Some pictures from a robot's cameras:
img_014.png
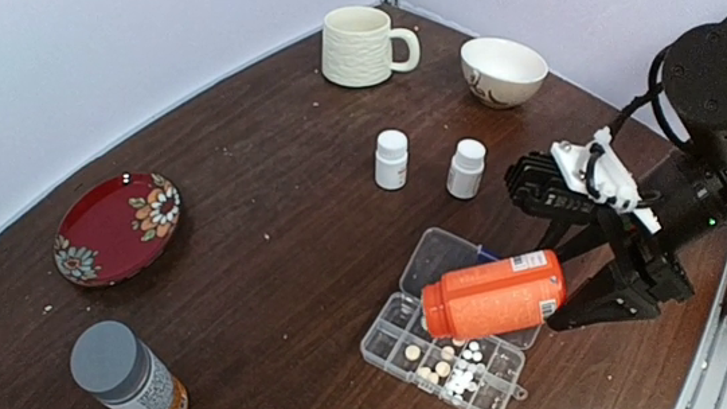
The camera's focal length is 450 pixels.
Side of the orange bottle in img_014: right.
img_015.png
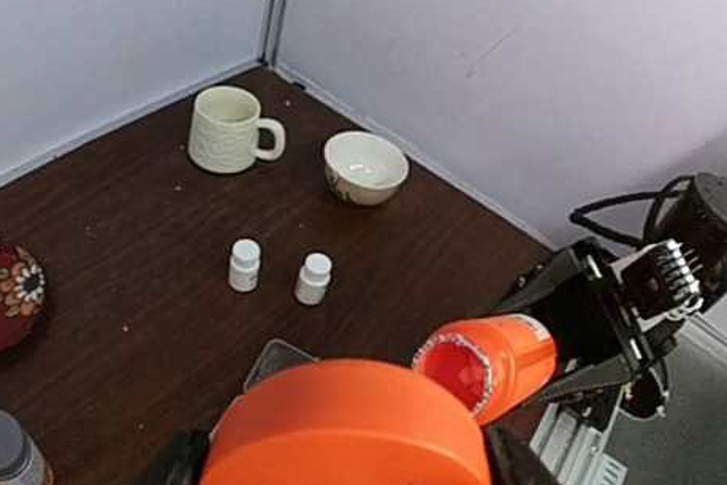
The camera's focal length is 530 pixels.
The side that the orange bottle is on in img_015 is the right.
